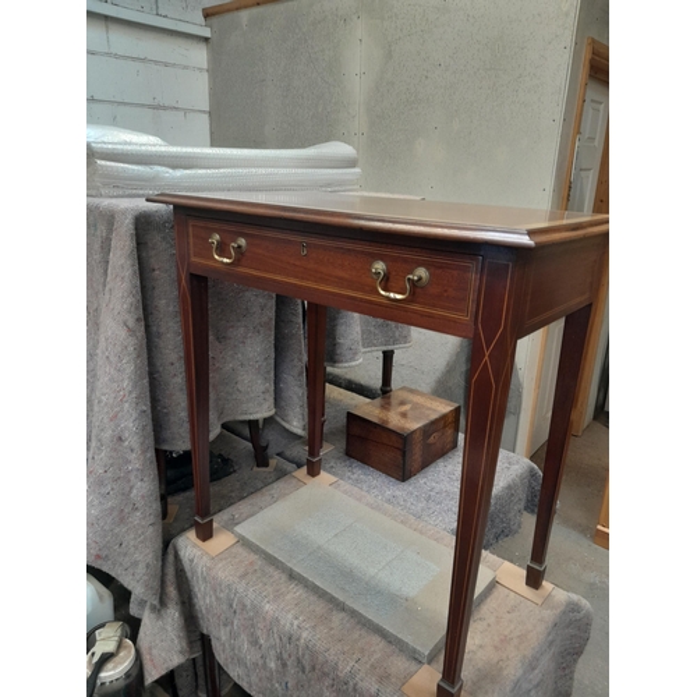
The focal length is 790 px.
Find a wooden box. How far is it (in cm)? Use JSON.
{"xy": [402, 432], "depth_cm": 210.0}
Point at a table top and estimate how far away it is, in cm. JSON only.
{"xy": [403, 216], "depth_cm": 135.2}
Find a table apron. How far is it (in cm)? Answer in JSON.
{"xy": [342, 272], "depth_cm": 143.3}
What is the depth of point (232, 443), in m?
2.330
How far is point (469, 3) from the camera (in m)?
2.618
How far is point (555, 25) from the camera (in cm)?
244.7
